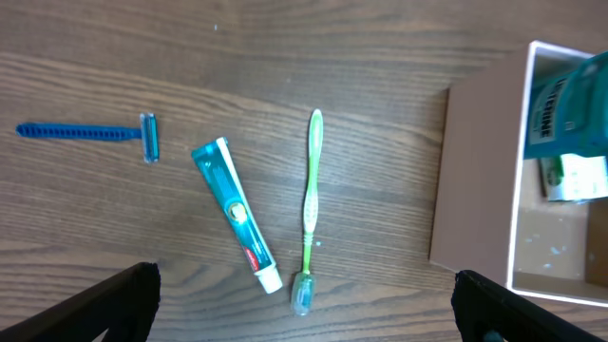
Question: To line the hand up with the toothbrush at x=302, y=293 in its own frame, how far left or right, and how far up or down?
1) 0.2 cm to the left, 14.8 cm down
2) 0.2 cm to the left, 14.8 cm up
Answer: 1

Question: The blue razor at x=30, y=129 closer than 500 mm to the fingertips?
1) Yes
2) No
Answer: 1

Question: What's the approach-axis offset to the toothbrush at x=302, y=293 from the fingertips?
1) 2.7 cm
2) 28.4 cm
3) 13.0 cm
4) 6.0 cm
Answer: 3

